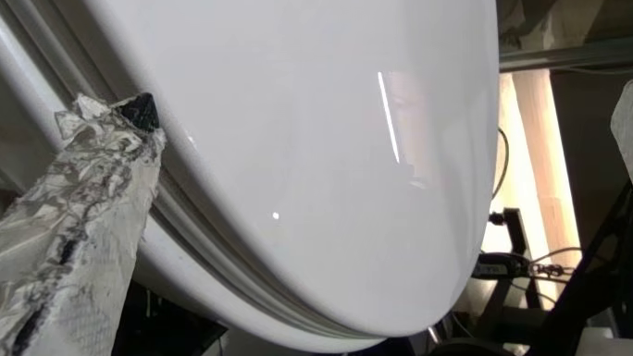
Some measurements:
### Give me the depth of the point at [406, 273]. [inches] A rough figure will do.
Close to 13in.

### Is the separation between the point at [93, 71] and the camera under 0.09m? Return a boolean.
False

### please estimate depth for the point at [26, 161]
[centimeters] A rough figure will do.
About 23cm from the camera.

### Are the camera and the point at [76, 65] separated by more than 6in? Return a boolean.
True

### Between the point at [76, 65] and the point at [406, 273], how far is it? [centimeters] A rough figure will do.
About 20cm.

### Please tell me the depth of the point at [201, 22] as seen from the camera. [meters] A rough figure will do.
Maybe 0.21m.

